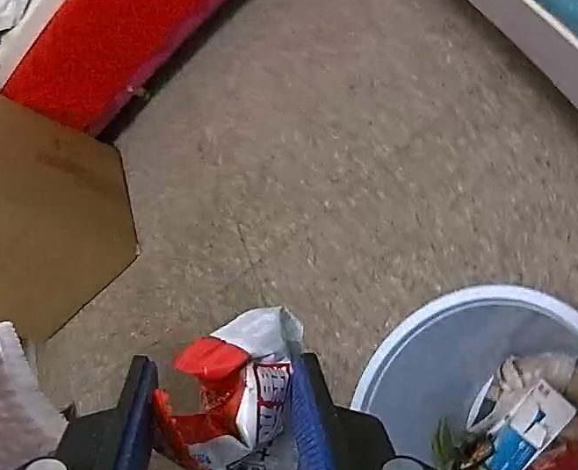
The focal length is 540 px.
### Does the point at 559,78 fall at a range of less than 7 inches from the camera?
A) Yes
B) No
B) No

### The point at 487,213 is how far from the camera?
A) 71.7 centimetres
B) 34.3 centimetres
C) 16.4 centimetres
A) 71.7 centimetres

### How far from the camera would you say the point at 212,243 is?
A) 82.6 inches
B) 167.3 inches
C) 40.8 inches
C) 40.8 inches

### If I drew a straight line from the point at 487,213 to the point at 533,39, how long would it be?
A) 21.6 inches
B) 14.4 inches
B) 14.4 inches

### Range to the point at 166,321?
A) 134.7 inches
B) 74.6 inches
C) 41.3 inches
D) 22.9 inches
C) 41.3 inches

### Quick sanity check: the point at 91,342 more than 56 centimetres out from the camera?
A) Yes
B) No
A) Yes

